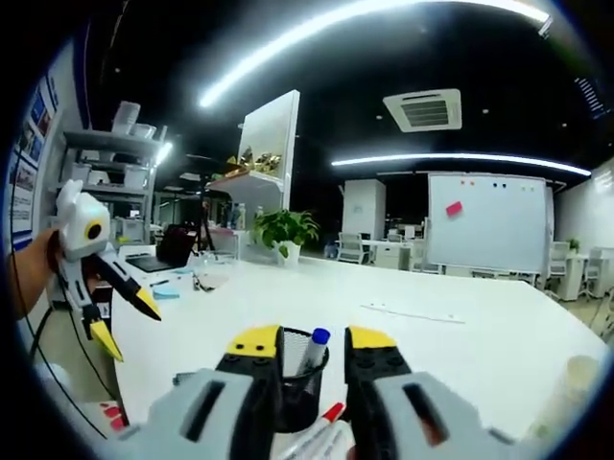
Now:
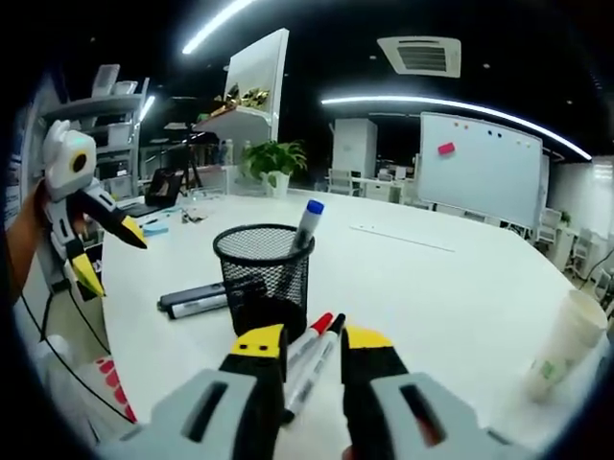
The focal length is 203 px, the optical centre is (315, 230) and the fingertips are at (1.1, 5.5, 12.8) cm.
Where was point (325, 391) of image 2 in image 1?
out of view
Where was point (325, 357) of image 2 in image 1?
[335, 443]
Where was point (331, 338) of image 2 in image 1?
[341, 427]
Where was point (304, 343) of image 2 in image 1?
[316, 431]
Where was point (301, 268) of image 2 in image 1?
[314, 377]
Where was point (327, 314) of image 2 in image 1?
[338, 404]
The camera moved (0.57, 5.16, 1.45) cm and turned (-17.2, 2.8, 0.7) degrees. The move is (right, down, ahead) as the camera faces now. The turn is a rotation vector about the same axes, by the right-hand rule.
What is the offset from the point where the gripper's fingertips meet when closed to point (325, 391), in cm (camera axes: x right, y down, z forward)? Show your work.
Same point in image 1: out of view, so can't triangulate
Estimated depth: about 12.2 cm
Right of the camera: about 0.8 cm
Down from the camera: about 12.8 cm
Offset = (right, down, depth) - fingertips = (0.8, 12.8, 12.2) - (1.1, 5.5, 12.8) = (-0.3, 7.3, -0.6) cm
If I closed now, would that point be between the fingertips? no
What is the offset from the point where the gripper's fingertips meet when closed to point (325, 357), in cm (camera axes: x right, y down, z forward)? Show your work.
Same point in image 1: (335, 443)
Lens distortion: too large to triangulate
Estimated depth: about 15.1 cm
Right of the camera: about 0.8 cm
Down from the camera: about 11.1 cm
Offset = (right, down, depth) - fingertips = (0.8, 11.1, 15.1) - (1.1, 5.5, 12.8) = (-0.3, 5.6, 2.3) cm
If I closed now, would that point be between the fingertips? no
